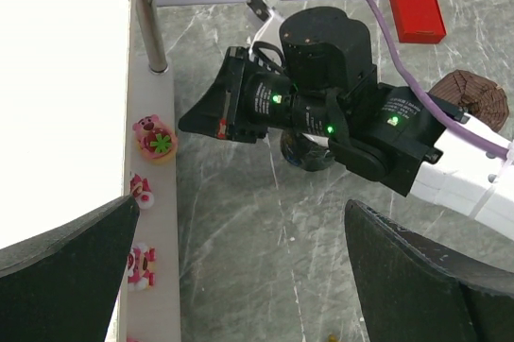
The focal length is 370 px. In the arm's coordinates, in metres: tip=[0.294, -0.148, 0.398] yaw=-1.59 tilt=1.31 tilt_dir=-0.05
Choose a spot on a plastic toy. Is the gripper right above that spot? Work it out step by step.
Plastic toy: at (155, 138)
Where the gripper would land: (212, 292)
Gap right in the picture ~ -0.086 m
Gap up in the picture ~ 0.179 m
Picture right, in the arm's axes = (cos(yaw), sin(yaw)) = (cos(-1.59), sin(-1.59)) = (-0.019, -1.000)
Picture up, in the arm's axes = (-sin(yaw), cos(yaw)) = (1.000, -0.019)
Move = gap right * picture right + gap up * picture up = -0.086 * (-0.019, -1.000) + 0.179 * (1.000, -0.019) = (0.181, 0.083) m
Goal = tip + move = (0.294, -0.148) + (0.181, 0.083) = (0.475, -0.065) m
Length of the move = sqrt(0.181**2 + 0.083**2) = 0.199 m
Lined up (within 0.02 m)? 0.199 >= 0.02, so no
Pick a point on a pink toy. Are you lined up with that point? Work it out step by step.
Pink toy: at (140, 188)
Where the gripper would land: (212, 292)
Gap right in the picture ~ -0.094 m
Gap up in the picture ~ 0.105 m
Picture right, in the arm's axes = (cos(yaw), sin(yaw)) = (cos(-1.59), sin(-1.59)) = (-0.019, -1.000)
Picture up, in the arm's axes = (-sin(yaw), cos(yaw)) = (1.000, -0.019)
Move = gap right * picture right + gap up * picture up = -0.094 * (-0.019, -1.000) + 0.105 * (1.000, -0.019) = (0.107, 0.092) m
Goal = tip + move = (0.294, -0.148) + (0.107, 0.092) = (0.401, -0.056) m
Length of the move = sqrt(0.107**2 + 0.092**2) = 0.141 m
Lined up (within 0.02 m)? 0.141 >= 0.02, so no
